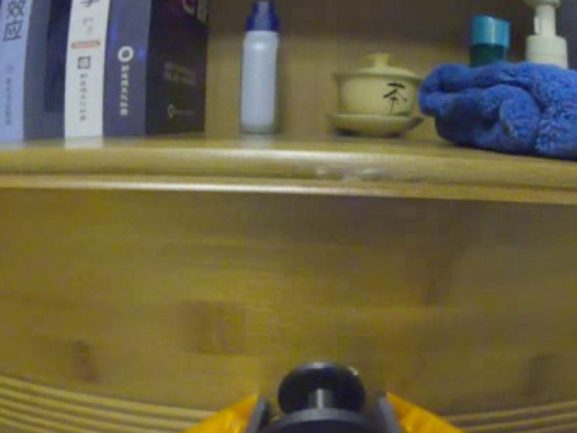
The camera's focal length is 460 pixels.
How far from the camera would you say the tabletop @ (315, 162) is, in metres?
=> 0.137 m
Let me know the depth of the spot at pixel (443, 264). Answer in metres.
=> 0.137 m
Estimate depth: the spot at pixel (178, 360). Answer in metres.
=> 0.145 m
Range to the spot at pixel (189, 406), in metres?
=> 0.148 m
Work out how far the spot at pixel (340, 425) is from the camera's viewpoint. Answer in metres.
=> 0.105 m
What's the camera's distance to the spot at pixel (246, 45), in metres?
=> 0.368 m
